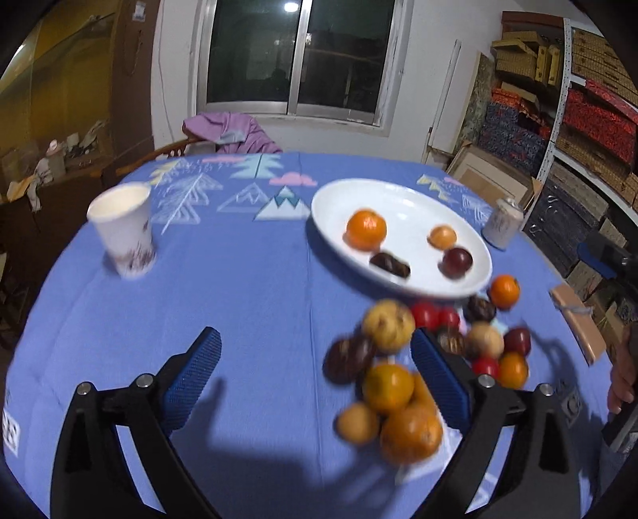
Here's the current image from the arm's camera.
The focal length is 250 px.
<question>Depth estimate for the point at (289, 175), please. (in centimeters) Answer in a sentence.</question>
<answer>From the lens, the point at (289, 175) is about 43.8 centimeters away.</answer>
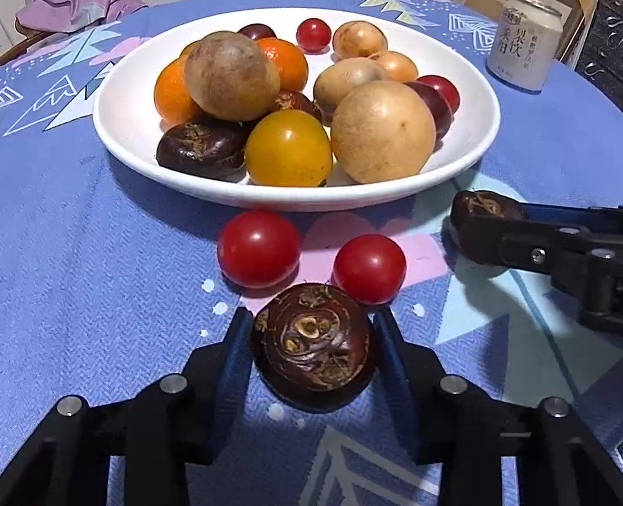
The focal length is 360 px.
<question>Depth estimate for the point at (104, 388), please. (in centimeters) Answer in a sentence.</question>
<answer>From the lens, the point at (104, 388) is about 11.1 centimeters away.</answer>
